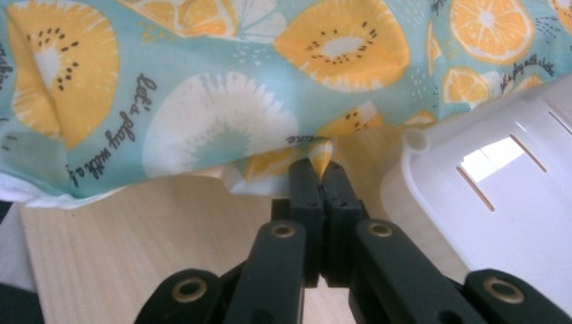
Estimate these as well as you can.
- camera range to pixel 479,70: 14 centimetres.
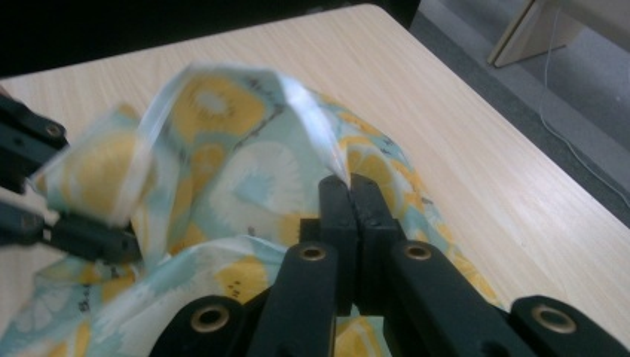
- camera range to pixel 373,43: 43 centimetres.
